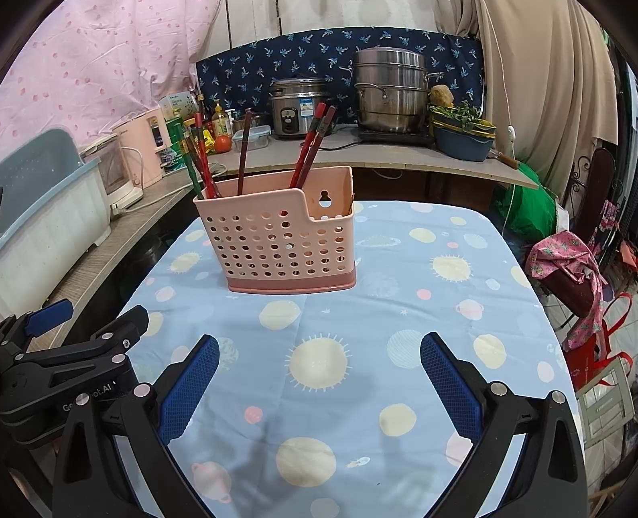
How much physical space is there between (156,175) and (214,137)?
45.7 centimetres

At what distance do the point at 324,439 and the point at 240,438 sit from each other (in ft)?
0.270

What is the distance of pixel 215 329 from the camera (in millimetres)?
295

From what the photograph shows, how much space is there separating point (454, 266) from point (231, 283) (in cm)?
33.6

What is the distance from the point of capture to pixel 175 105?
0.897m

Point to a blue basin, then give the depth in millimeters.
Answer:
(463, 137), 624 millimeters

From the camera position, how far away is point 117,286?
603mm

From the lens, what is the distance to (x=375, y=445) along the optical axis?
17.4 centimetres

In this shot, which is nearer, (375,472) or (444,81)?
(375,472)

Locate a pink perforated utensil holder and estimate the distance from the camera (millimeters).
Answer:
(278, 239), 285 millimeters

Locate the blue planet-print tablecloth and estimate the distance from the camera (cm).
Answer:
(399,287), 32.0 cm

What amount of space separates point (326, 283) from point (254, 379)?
15.3cm

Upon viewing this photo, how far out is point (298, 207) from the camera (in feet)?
0.846

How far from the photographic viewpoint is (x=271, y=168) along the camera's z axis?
2.279ft

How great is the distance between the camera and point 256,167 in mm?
695

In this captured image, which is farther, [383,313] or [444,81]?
[444,81]

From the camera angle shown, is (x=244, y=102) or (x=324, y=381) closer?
(x=324, y=381)

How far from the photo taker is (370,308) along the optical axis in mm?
299

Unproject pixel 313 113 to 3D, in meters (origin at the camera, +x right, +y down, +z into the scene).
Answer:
(-0.023, -0.566, 0.852)

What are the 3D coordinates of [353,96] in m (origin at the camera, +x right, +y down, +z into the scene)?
(0.170, -0.805, 1.036)
